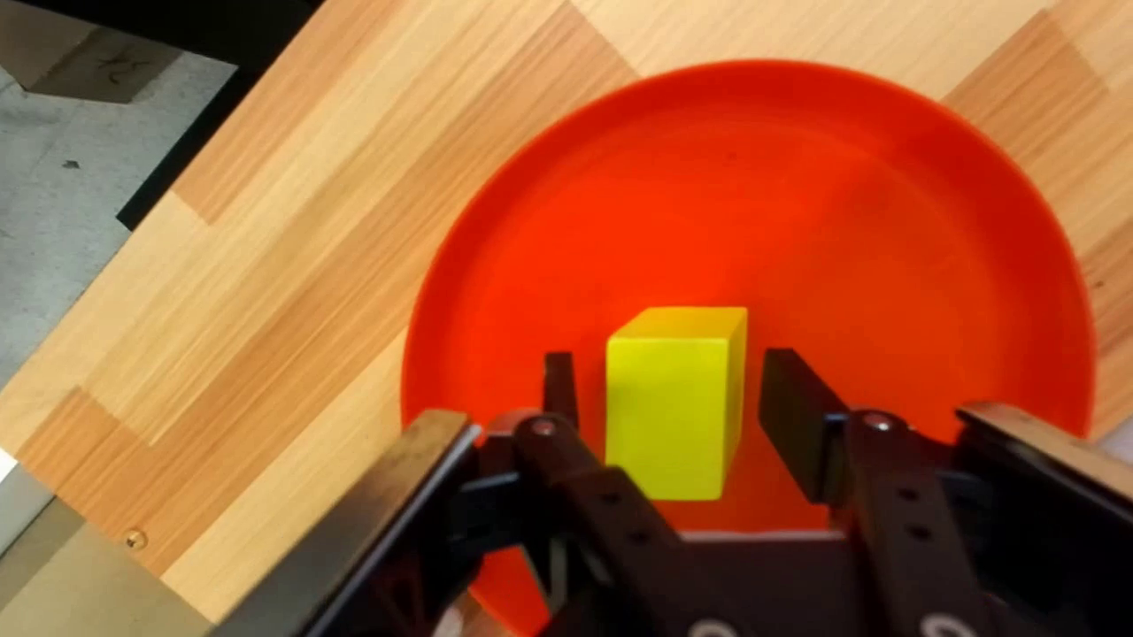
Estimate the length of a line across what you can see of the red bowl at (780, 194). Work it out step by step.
Actual size ≈ 17.2 cm
Edge pixels: (424, 280), (1090, 311)
Apparent size = sqrt((1090 - 424)^2 + (311 - 280)^2) = 667 px
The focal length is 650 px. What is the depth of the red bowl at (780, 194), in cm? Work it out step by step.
Distance from the camera = focal length * actual size / apparent size = 650 * 17.2 / 667 = 16.8 cm
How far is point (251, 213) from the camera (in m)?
0.19
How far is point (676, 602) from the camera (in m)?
0.07
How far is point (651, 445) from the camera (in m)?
0.15
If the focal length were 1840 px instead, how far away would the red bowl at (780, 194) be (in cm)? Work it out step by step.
Distance from the camera = focal length * actual size / apparent size = 1840 * 17.2 / 667 = 47.4 cm
